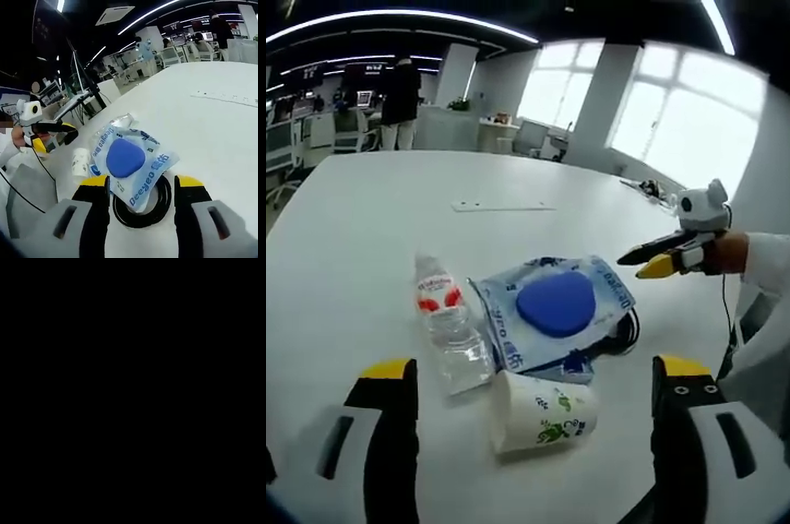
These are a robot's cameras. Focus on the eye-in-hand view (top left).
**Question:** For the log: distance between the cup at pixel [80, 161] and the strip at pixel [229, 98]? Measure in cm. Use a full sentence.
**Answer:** In the real scene, the cup at pixel [80, 161] and the strip at pixel [229, 98] are separated by 47.0 cm, point to point.

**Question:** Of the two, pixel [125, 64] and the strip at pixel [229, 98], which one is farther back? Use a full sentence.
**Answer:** Of pixel [125, 64] and the strip at pixel [229, 98], the one farther from the camera is pixel [125, 64].

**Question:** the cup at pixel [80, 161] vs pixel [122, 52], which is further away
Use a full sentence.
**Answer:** Comparing the cup at pixel [80, 161] with pixel [122, 52], the object at greater depth is pixel [122, 52].

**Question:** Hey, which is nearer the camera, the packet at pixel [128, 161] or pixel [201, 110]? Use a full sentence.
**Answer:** Of the packet at pixel [128, 161] and pixel [201, 110], the one in front from the camera's view is the packet at pixel [128, 161].

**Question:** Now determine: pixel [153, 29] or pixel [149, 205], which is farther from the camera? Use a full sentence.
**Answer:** Measured from the camera, the farther of pixel [153, 29] and pixel [149, 205] is pixel [153, 29].

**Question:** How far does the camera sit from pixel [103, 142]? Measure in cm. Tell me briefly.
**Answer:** Along the camera's viewing axis, pixel [103, 142] is 28.8 cm out.

